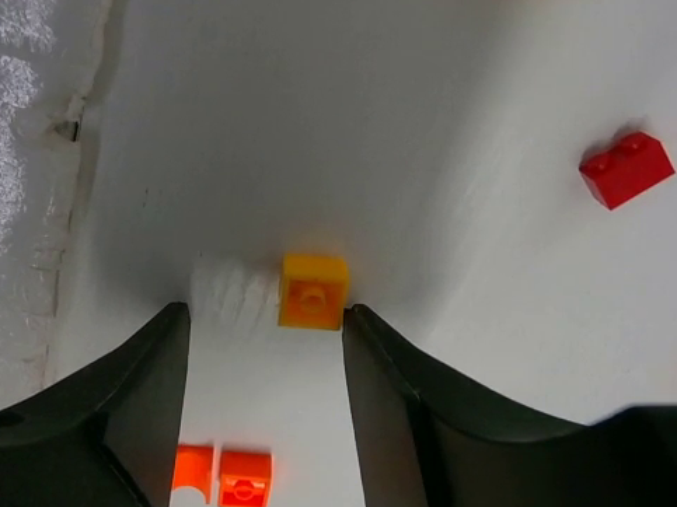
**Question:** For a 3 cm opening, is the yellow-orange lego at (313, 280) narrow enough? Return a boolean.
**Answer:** True

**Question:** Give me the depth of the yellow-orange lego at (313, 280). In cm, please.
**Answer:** About 13.7 cm.

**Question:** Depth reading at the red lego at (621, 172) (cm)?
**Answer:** About 12.5 cm.

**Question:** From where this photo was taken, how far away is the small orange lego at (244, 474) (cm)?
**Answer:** About 17.3 cm.

